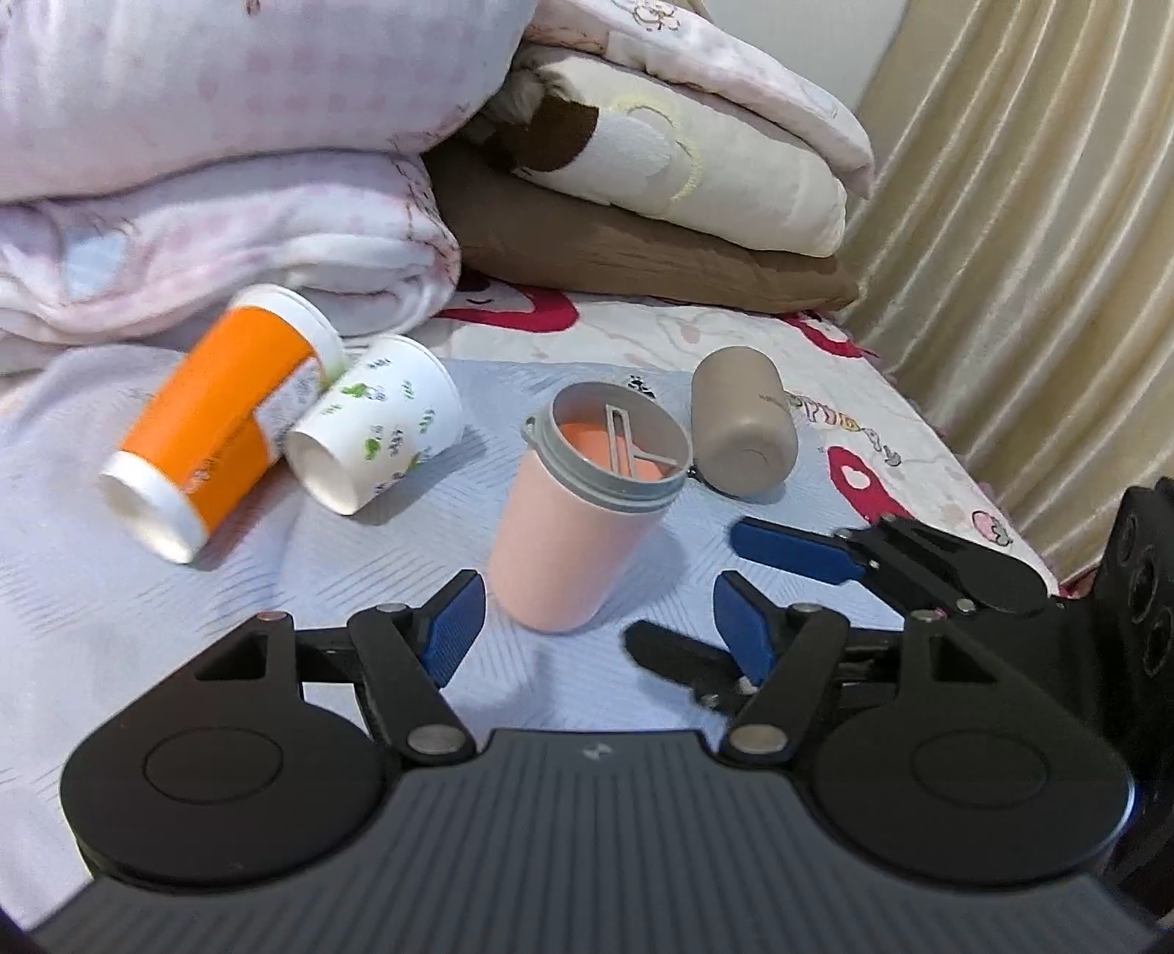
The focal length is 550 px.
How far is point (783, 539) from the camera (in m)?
0.206
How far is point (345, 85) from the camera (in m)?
0.252
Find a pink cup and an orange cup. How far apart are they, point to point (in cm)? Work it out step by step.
Pink cup: pixel (577, 518), depth ≈ 20.0 cm
Orange cup: pixel (218, 422), depth ≈ 20.2 cm
Difference across the image ≈ 16.6 cm
Depth difference = 20.2 - 20.0 = 0.2 cm
Distance = sqrt(difference across the image^2 + depth difference^2) = sqrt(16.6^2 + 0.2^2) = 16.6 cm
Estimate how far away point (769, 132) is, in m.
0.562
